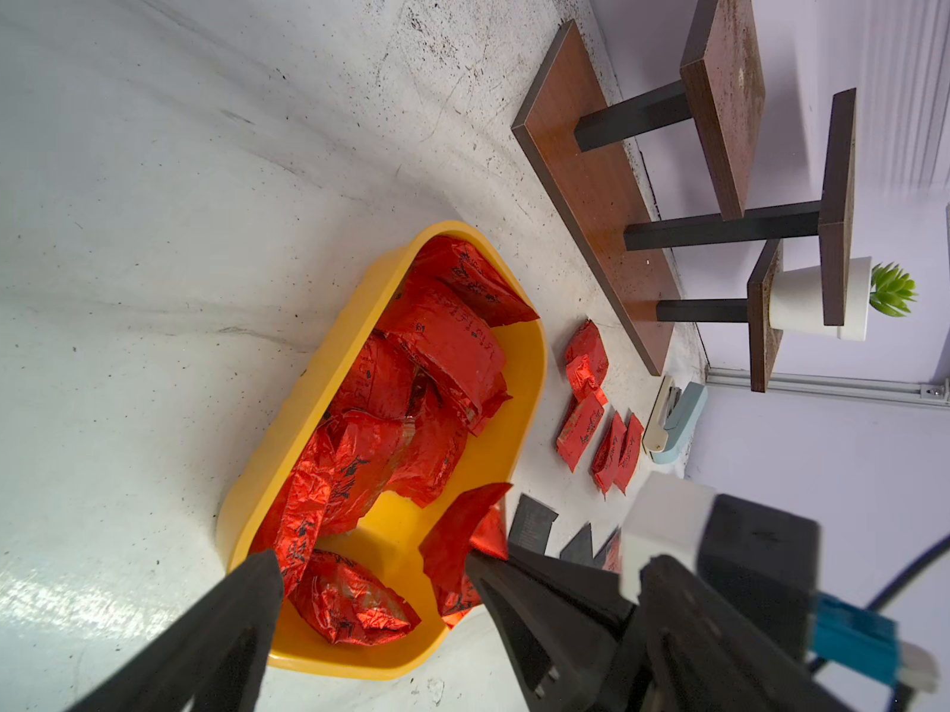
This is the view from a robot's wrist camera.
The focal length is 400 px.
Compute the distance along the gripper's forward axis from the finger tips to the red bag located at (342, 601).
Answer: 8.0 centimetres or so.
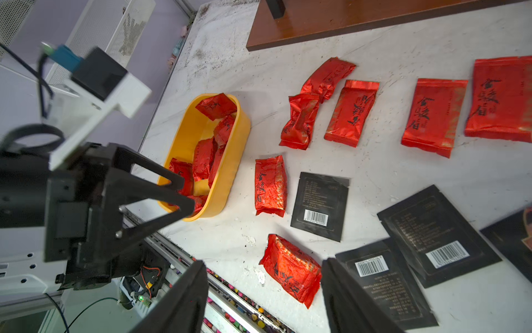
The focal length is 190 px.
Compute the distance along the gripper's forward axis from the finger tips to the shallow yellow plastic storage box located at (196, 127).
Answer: 37.9 centimetres or so.
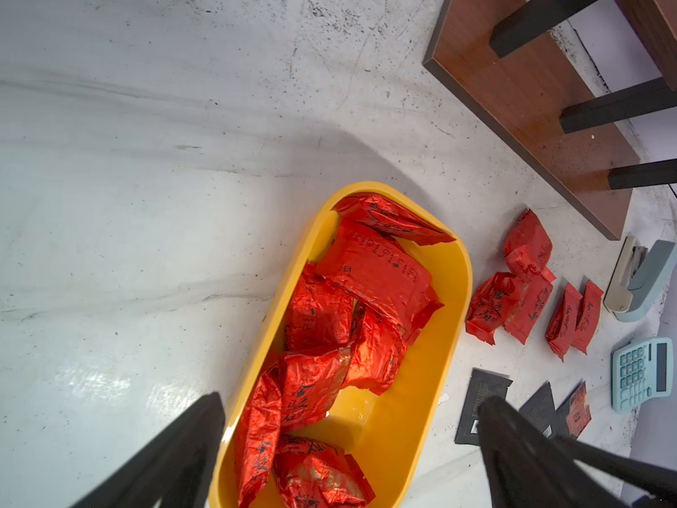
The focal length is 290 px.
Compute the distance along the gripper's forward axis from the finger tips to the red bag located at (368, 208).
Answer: 14.7 centimetres or so.
